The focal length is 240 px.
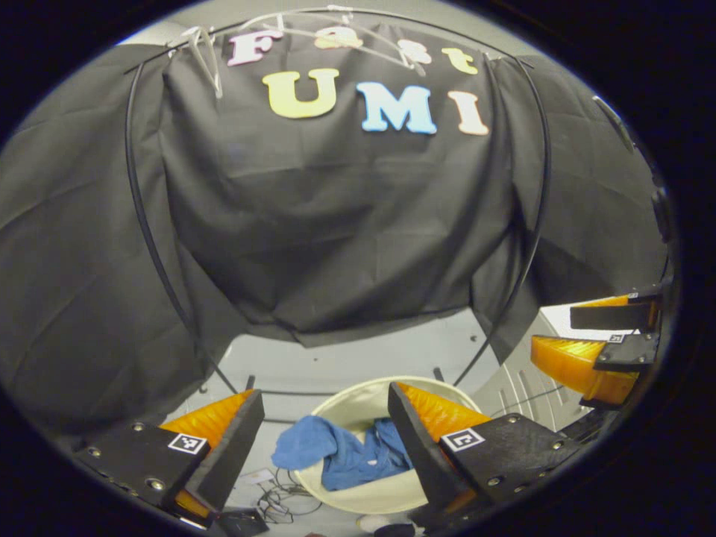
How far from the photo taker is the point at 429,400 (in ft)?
0.453

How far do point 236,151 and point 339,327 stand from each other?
1.158m

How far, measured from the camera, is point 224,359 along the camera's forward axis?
1126 millimetres

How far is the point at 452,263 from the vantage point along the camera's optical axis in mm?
1291

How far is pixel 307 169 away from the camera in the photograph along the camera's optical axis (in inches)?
34.70

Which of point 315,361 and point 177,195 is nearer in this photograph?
point 177,195

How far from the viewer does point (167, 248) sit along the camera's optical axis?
0.828 meters

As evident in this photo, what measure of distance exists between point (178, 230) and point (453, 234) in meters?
1.344

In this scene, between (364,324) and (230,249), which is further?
(364,324)

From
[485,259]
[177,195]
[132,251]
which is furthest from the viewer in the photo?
[485,259]

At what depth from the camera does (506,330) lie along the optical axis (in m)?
1.163

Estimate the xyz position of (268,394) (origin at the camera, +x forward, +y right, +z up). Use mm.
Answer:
(981, -423, -723)

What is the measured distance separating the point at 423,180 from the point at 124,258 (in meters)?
1.340

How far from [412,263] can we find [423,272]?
0.130 meters

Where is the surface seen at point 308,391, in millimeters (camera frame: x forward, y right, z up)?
(1027, -226, -698)

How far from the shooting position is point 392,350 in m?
1.258

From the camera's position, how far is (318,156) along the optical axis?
0.862m

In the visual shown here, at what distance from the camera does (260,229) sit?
3.136ft

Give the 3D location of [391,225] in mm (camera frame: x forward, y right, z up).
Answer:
(1081, 160, 224)

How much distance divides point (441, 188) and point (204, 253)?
3.861 ft

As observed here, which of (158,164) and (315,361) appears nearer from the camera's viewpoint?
(158,164)

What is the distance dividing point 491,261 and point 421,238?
57.0 centimetres

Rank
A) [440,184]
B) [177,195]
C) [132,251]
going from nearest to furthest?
[132,251], [177,195], [440,184]
